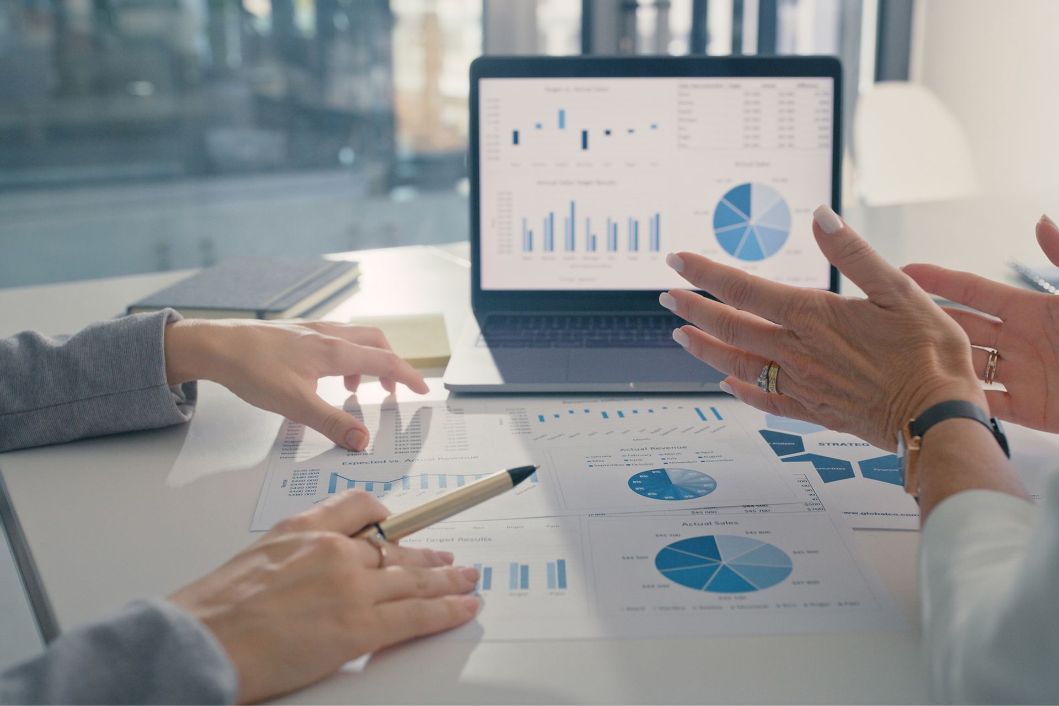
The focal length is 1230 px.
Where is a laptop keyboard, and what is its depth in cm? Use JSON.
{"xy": [579, 330], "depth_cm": 96.5}
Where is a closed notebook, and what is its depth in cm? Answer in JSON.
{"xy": [254, 287], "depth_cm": 107.1}
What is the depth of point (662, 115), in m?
0.996
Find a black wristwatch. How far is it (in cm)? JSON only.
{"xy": [928, 421], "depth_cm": 65.6}
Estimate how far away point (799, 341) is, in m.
0.730
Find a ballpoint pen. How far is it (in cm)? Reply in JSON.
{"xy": [443, 506], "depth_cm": 64.6}
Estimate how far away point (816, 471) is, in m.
0.756
